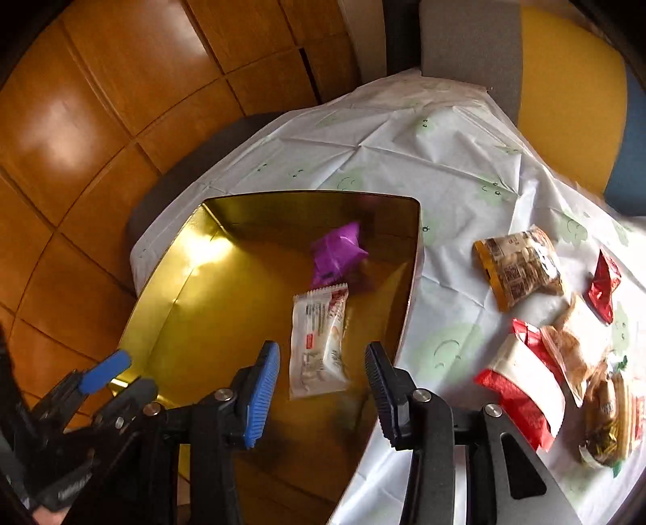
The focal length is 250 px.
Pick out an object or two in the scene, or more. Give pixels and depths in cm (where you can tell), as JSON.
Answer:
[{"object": "red-and-white packet", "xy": [521, 387], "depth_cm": 11.0}, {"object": "purple packet", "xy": [337, 252], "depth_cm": 20.4}, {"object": "yellow-and-clear bag", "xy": [518, 266]}, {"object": "small red packet", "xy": [603, 284]}, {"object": "white packet", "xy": [318, 343], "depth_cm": 17.5}, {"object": "tablecloth", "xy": [403, 153], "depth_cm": 30.4}]

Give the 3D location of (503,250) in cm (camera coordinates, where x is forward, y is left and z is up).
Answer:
(17.4, -16.0, 2.8)

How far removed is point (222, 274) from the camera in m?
0.28

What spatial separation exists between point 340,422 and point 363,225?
18.1 cm

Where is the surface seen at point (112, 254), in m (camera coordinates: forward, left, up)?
(0.618, 0.710, 0.094)

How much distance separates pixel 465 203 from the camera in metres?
0.23

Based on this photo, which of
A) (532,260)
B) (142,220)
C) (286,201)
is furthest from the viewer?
(142,220)

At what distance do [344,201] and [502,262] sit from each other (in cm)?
15.7

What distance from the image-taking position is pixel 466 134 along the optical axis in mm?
298

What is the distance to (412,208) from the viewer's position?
19.7 centimetres

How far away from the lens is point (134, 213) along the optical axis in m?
0.57

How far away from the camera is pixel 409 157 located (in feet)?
0.97

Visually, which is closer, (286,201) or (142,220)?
(286,201)

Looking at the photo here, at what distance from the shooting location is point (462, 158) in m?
0.27

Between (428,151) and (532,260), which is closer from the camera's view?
(532,260)

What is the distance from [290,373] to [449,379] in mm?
122

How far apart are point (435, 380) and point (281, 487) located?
0.15 m

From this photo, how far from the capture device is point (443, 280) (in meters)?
0.20
